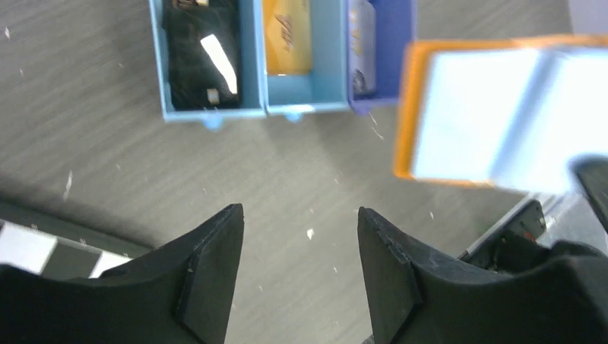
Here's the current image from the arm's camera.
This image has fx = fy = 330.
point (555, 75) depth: 7.0 inches
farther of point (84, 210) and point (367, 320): point (367, 320)
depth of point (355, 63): 13.7 inches
